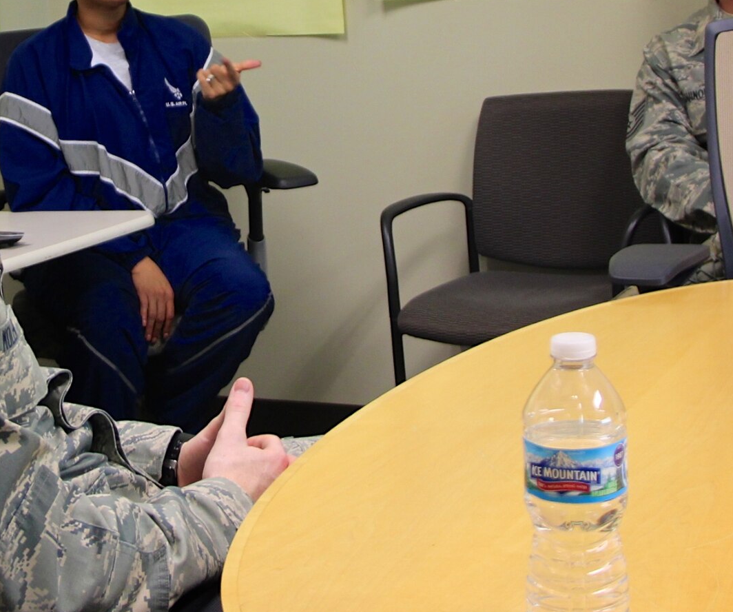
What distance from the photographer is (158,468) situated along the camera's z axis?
4.67ft

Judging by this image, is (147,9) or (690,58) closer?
(690,58)

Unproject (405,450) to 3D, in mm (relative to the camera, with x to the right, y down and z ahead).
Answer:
(37, 136, 1146)

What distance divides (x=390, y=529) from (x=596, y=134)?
7.25 ft

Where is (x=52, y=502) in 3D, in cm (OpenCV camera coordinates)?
(-26, 16, 101)

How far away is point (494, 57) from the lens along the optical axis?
3.20 metres

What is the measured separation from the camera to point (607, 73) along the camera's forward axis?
3104 millimetres

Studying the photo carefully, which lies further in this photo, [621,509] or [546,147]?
[546,147]

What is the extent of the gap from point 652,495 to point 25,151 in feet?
7.16

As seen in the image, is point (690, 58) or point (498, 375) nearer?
point (498, 375)

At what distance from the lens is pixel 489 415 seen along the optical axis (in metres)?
1.22

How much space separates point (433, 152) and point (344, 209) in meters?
0.33

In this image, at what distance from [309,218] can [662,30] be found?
3.75 ft

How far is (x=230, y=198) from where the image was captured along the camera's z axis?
3582mm

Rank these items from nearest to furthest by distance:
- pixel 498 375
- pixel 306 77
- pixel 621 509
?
1. pixel 621 509
2. pixel 498 375
3. pixel 306 77

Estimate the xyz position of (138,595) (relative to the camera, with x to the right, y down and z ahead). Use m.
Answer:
(-0.19, 0.24, 1.03)

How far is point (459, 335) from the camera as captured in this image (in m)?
2.62

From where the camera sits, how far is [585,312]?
1601 millimetres

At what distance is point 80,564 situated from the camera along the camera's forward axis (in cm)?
100

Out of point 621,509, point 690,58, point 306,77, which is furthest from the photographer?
point 306,77

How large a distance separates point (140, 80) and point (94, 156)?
0.22 meters

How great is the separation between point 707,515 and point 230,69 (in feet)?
6.36

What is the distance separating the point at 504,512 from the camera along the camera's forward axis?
1.00 metres
